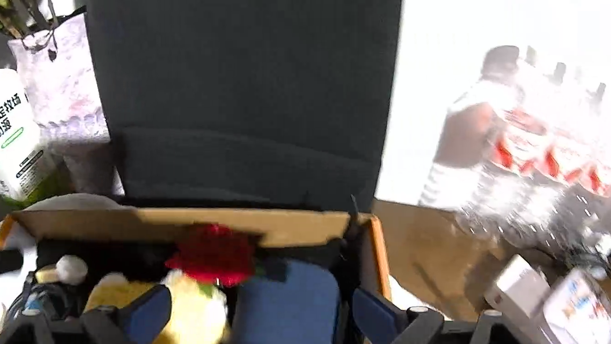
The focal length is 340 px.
Does the photo show an orange-edged cardboard box? Write 1 for yes and 0 for no. 1
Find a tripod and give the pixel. I don't see the tripod anywhere in the frame.
Point to a red rose, then give the depth in millimeters. (216, 259), 219 mm
